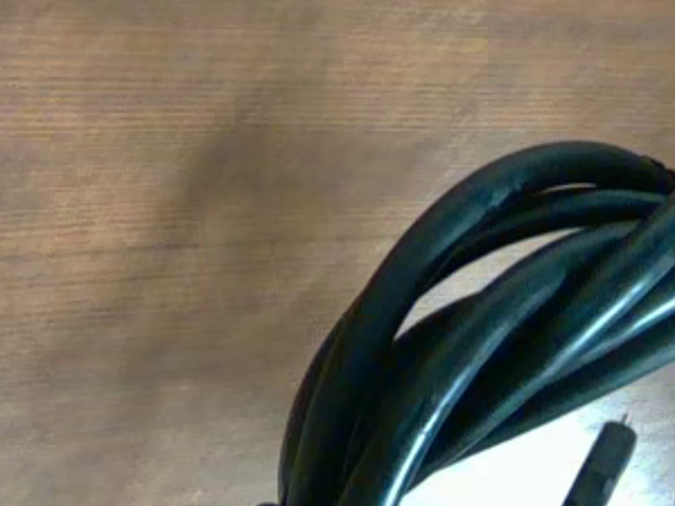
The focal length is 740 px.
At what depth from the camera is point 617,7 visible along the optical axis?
21.6cm

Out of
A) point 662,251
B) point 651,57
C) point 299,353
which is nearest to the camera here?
point 662,251

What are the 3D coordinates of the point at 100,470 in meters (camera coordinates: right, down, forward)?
(-0.061, 0.056, 0.186)

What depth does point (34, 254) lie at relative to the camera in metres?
0.177

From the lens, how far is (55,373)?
18.1cm

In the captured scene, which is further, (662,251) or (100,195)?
(100,195)

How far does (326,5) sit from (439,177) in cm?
5.4

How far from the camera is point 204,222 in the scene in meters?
0.188

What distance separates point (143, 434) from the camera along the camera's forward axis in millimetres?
188

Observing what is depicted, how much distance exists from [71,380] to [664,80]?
191mm

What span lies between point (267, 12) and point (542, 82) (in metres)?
0.081

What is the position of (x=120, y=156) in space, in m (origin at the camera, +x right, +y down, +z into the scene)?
(-0.053, -0.023, 0.181)

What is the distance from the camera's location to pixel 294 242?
19.5cm

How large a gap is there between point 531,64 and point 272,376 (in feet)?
0.374

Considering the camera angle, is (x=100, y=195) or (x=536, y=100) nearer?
(x=100, y=195)

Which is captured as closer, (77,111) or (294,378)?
(77,111)

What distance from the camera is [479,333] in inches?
3.49

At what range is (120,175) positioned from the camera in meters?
0.181

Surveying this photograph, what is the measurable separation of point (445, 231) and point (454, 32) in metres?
0.125

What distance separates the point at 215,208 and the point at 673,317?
4.84 inches

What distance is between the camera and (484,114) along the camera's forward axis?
207 mm

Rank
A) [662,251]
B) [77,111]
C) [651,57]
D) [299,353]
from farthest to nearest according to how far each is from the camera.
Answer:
[651,57] → [299,353] → [77,111] → [662,251]

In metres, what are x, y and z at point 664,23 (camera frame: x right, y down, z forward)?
(0.098, -0.069, 0.222)
